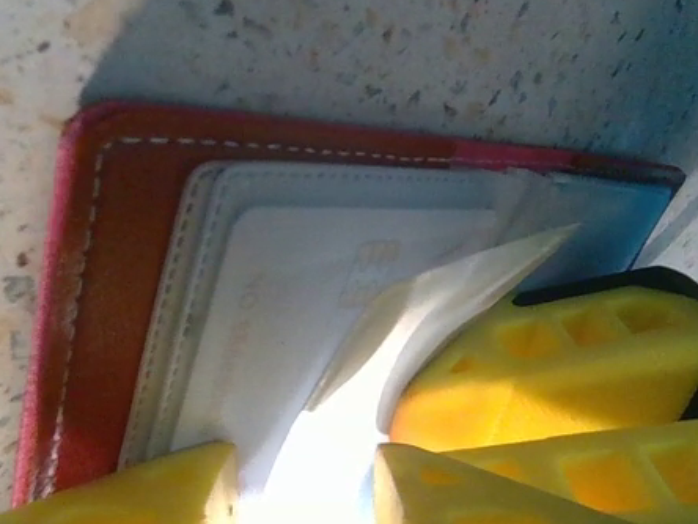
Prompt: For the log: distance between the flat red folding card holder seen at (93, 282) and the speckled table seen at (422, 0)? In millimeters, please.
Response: 53 millimeters

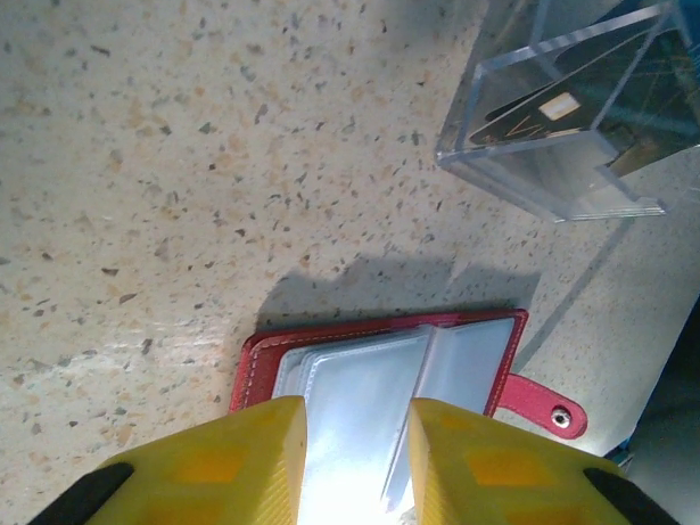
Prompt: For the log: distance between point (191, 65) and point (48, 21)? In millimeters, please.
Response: 25 millimeters

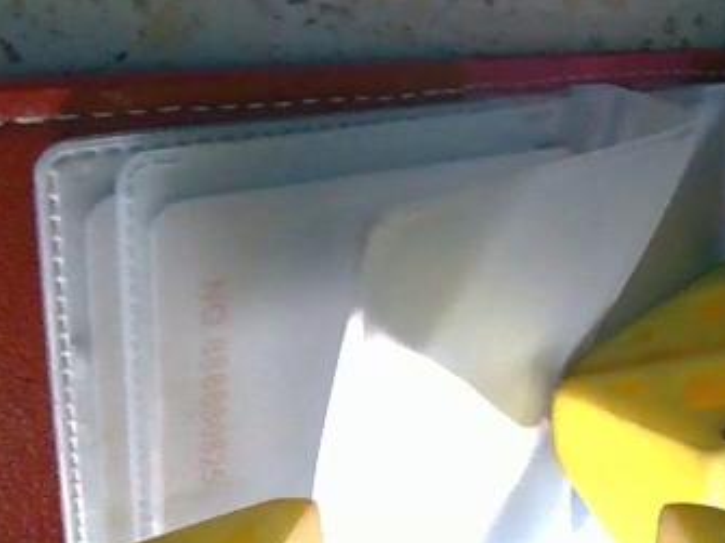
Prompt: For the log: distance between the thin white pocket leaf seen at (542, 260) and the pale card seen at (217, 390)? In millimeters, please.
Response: 46 millimeters

